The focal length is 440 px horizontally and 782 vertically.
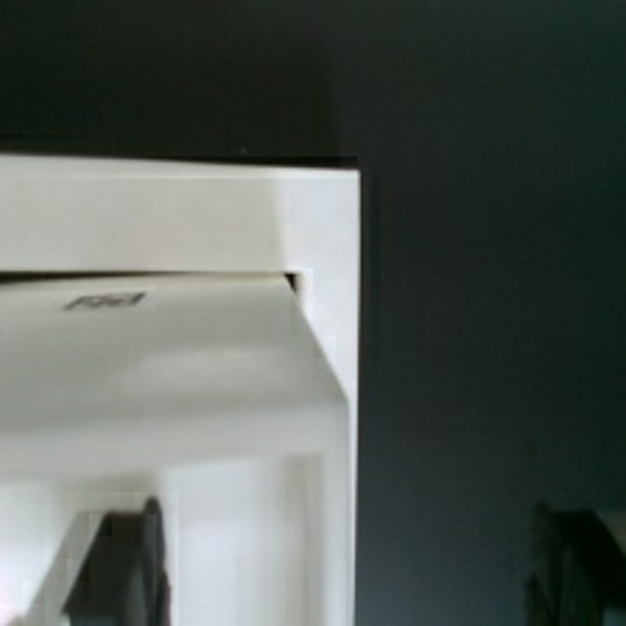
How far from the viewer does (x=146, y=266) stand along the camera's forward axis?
143 millimetres

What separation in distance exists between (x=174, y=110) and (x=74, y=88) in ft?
0.117

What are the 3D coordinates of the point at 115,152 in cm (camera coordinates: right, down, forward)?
(-7.6, -3.3, 16.7)

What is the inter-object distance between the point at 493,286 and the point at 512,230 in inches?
0.64

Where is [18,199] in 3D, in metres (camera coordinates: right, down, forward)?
(-0.092, -0.019, 0.136)

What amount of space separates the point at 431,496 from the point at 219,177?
122mm

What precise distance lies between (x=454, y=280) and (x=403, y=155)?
0.038 metres

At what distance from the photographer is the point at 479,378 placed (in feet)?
0.650

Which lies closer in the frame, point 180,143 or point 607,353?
point 180,143

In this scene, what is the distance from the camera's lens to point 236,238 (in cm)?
14.7

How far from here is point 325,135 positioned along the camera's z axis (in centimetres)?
17.9

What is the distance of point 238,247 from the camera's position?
0.147 meters

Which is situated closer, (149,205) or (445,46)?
(149,205)

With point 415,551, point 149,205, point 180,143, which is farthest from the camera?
point 415,551

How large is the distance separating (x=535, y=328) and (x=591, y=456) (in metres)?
0.048

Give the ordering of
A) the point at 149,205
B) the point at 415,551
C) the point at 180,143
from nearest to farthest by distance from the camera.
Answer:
the point at 149,205, the point at 180,143, the point at 415,551

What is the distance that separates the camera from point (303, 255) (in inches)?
5.96

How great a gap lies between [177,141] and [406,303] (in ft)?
0.330

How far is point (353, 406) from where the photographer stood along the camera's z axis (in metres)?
0.158

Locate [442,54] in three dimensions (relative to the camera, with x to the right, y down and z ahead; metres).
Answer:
(0.052, -0.060, 0.185)

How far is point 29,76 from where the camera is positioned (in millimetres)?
161

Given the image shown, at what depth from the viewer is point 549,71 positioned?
193 mm

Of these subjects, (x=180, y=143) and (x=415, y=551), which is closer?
(x=180, y=143)
